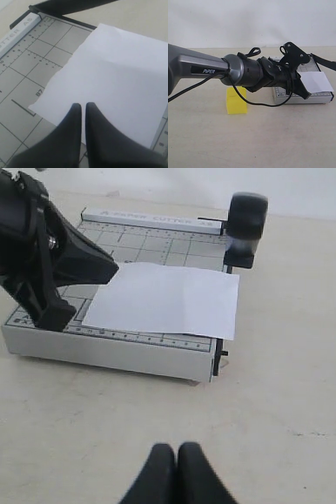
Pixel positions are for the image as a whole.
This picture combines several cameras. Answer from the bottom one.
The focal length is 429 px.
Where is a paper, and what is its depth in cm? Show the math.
Position in the image: (168, 299)
Endpoints: (96, 293), (237, 305)
Apparent size = √((237 − 96)² + (305 − 293)²) = 142 px
Actual size ≈ 13.0 cm
Depth = focal length × actual size ÷ apparent size = 429 × 13.0 ÷ 142 = 39.3 cm
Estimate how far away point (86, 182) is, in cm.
64.7
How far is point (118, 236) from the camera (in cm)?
48.1
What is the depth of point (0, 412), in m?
0.339
